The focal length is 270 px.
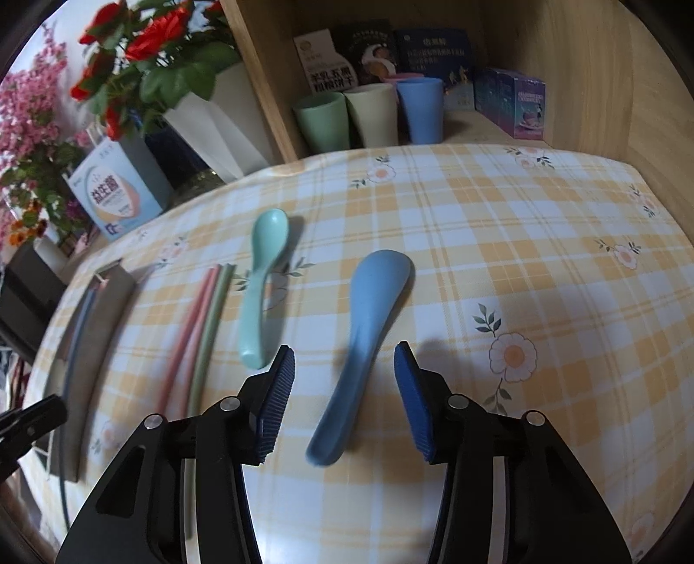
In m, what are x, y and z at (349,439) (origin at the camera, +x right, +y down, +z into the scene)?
(0.004, 0.077, 0.122)

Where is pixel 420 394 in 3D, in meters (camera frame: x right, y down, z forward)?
(0.027, 0.036, 0.083)

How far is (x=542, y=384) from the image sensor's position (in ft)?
0.358

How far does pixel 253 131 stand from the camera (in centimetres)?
30.5

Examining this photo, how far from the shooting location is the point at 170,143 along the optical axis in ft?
1.541

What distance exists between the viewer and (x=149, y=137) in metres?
0.430

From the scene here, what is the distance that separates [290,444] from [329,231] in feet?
0.563

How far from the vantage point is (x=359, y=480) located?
0.350ft

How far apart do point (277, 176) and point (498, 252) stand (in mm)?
267

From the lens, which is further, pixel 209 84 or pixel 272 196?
pixel 272 196

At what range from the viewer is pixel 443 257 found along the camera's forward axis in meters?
0.183

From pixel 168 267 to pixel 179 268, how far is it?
0.095ft

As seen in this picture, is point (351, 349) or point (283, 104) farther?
point (283, 104)

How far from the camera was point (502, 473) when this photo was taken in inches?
3.50

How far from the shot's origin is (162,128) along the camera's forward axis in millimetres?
443

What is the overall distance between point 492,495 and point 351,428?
93 millimetres

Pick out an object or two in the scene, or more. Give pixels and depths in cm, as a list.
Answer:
- green spoon (260, 278): 18.8 cm
- blue spoon (369, 313): 15.4 cm

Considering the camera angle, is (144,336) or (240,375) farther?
(144,336)
